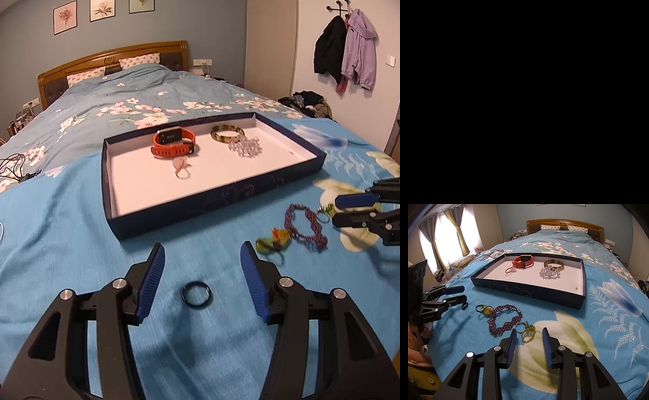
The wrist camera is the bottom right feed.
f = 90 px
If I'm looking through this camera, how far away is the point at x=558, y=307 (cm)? 15.6 centimetres
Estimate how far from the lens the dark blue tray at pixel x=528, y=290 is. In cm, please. 16.6 centimetres
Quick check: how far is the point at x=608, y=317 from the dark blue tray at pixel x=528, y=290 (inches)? 6.4 inches
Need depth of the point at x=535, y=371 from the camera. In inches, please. 3.8 inches
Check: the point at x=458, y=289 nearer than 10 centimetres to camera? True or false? false
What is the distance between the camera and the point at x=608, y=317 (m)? 0.124 metres
